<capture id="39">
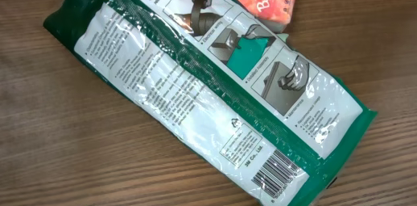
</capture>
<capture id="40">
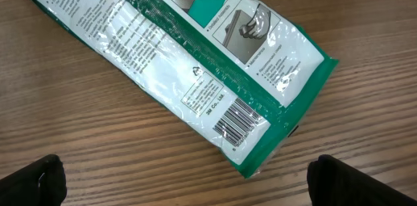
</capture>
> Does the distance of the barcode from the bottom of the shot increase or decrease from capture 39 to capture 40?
Increase.
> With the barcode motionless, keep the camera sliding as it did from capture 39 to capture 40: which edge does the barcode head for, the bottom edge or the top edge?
The top edge.
